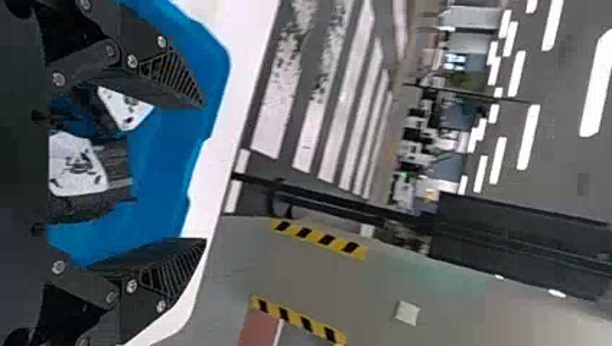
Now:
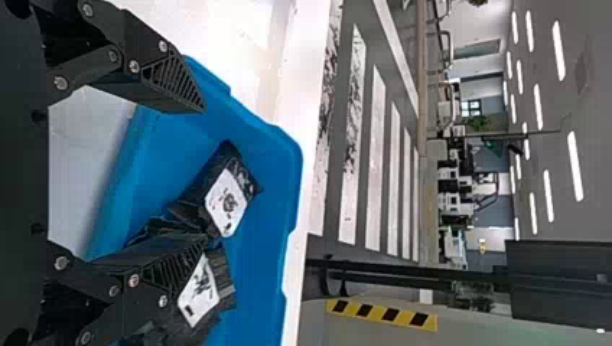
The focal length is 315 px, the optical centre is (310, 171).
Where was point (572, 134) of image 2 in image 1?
[535, 107]
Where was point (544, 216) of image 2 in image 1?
[488, 179]
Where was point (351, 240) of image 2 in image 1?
[305, 168]
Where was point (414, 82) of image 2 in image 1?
[406, 21]
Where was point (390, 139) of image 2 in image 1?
[366, 76]
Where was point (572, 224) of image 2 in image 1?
[509, 189]
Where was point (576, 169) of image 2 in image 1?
[528, 140]
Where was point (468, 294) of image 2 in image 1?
[405, 235]
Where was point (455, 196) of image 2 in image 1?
[416, 146]
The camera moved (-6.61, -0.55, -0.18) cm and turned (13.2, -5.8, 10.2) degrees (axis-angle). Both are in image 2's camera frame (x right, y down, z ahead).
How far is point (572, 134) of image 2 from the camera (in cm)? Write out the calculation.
Match in image 1: (535, 107)
Lens distortion: small
Corrected for the turn = (535, 107) rotated by (-13.2, 5.8, -10.2) degrees = (568, 135)
Disparity in x = 568 - 572 = -4 px, too small to triangulate
Depth by eye: about 555.7 cm
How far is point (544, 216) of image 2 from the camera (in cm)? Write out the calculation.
Match in image 1: (488, 179)
Lens distortion: small
Corrected for the turn = (488, 179) rotated by (-13.2, 5.8, -10.2) degrees = (543, 218)
Disparity in y = 218 - 216 = 2 px, too small to triangulate
Depth by eye: about 739.9 cm
